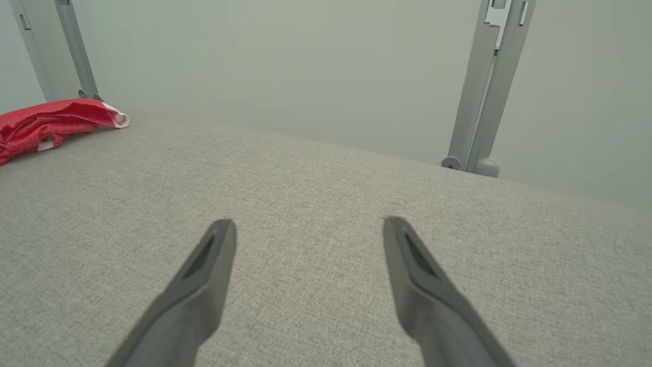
Ranking the spot at column 479, row 136 and the spot at column 98, row 353 by depth, the farther comes out as the spot at column 479, row 136.
From where the picture was taken, the spot at column 608, row 364 is about 0.203 metres away.
The range from the camera to the spot at column 431, row 64 is 0.663 metres.
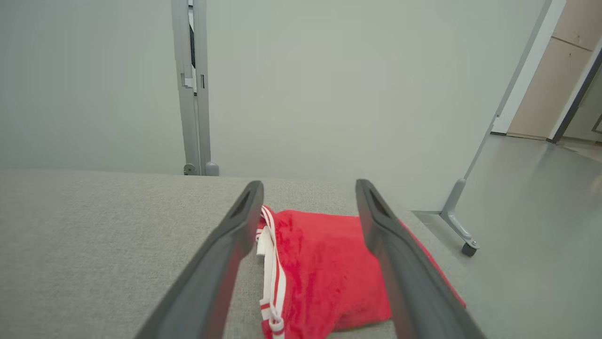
Ranking the spot at column 515, row 134 and the spot at column 463, row 23 by depth, the farther comes out as the spot at column 515, row 134.
From where the picture was taken, the spot at column 95, row 68 is about 0.572 metres away.
The range from the camera to the spot at column 165, row 193 is 0.354 metres.
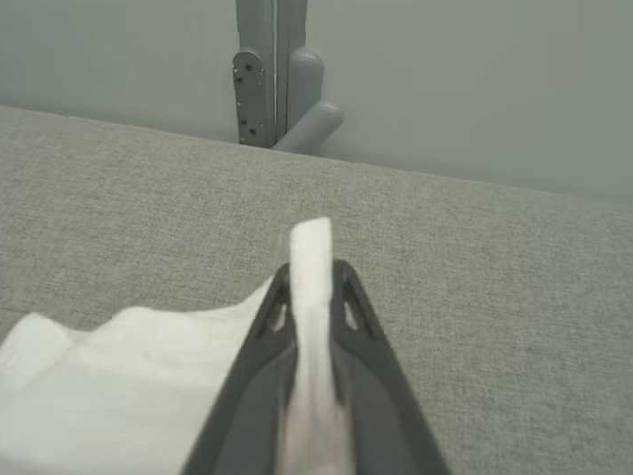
Ranking the spot at column 55, row 221 and the spot at column 372, row 193 by depth, the farther comes out as the spot at column 372, row 193.
From where the picture was taken, the spot at column 174, row 285 is about 0.166 metres away.
The range from the camera to the spot at column 40, row 270 is 0.162 metres.
